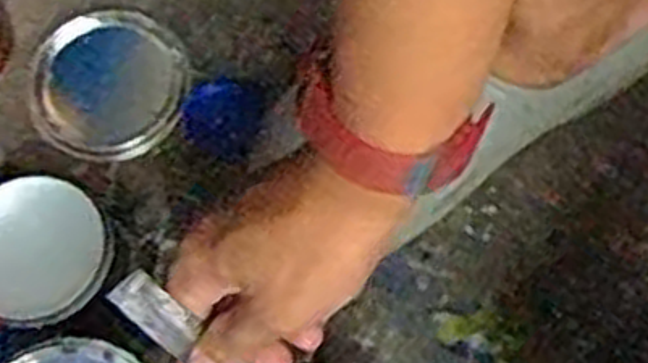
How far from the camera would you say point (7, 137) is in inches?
27.85

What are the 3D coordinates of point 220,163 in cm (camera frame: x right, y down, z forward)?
(-6.0, -1.0, 68.5)

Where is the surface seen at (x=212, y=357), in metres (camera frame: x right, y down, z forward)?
(-0.050, 0.080, 0.525)

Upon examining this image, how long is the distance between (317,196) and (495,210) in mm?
228

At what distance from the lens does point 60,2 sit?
73.1cm

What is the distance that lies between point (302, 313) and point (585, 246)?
24.5cm

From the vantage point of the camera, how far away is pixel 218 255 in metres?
0.494

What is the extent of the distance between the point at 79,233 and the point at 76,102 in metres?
0.138

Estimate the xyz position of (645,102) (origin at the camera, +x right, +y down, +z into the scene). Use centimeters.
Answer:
(19.4, -4.8, 67.9)

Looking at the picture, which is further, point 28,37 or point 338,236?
point 28,37

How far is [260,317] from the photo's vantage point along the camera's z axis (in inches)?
19.35

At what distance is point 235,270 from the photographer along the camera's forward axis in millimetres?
494

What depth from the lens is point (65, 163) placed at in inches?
27.63

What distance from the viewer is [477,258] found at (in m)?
0.671

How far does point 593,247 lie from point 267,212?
260 millimetres

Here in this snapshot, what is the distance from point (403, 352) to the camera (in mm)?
653

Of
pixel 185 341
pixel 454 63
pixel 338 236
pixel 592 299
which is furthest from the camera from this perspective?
pixel 592 299

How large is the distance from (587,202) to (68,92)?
0.320m

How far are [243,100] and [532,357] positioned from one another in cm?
22.8

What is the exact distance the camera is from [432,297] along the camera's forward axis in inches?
26.13

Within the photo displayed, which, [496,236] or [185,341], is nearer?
[185,341]

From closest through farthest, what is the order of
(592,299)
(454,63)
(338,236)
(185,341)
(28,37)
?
1. (454,63)
2. (338,236)
3. (185,341)
4. (592,299)
5. (28,37)
